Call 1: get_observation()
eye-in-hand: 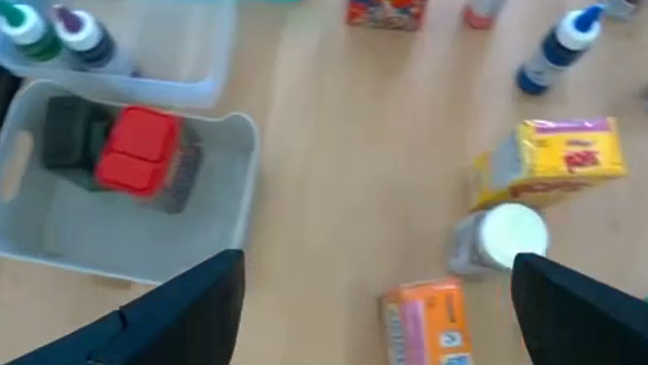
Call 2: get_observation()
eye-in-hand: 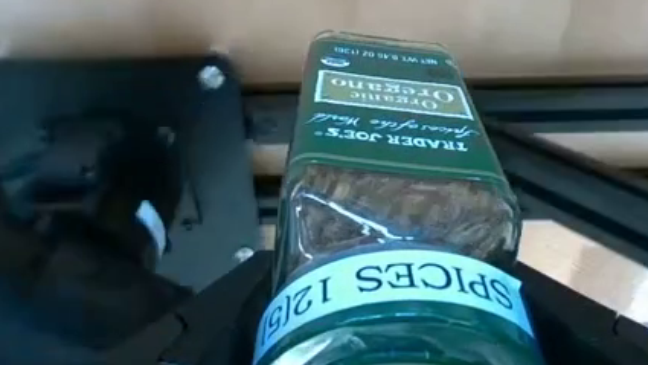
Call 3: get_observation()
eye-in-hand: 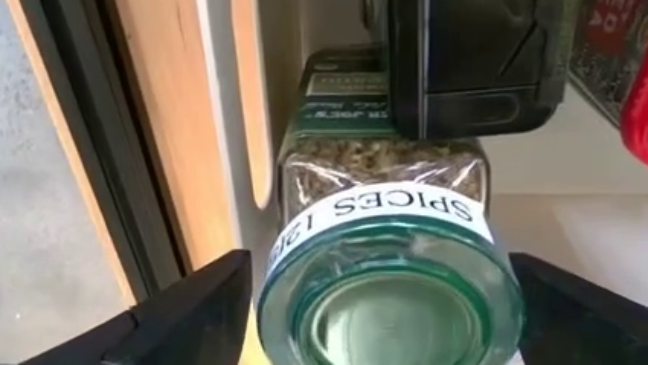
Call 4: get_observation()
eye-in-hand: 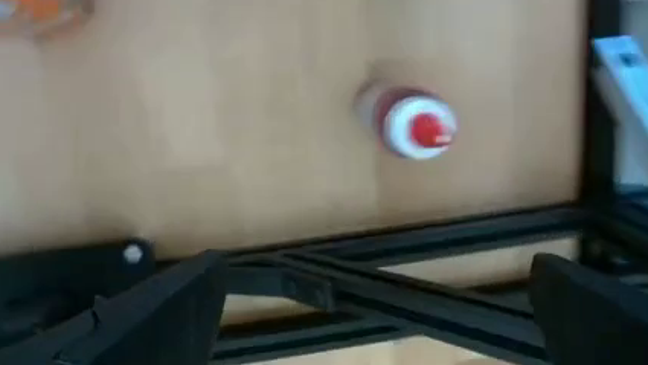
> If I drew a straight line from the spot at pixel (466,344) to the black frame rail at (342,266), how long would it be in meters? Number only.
0.083
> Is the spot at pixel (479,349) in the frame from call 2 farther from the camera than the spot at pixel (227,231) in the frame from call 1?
no
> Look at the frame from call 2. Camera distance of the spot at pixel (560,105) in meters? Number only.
0.227
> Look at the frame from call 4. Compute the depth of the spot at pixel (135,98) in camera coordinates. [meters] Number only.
0.297
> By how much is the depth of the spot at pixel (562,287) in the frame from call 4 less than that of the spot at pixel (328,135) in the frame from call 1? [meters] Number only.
0.371
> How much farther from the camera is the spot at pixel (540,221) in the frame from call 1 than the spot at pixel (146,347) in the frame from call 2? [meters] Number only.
0.270
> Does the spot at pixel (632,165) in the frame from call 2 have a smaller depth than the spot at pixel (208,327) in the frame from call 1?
no
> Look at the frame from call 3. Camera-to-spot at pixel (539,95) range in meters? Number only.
0.086
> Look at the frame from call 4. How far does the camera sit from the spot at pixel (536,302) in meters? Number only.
0.104
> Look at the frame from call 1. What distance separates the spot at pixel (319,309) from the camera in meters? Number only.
0.423
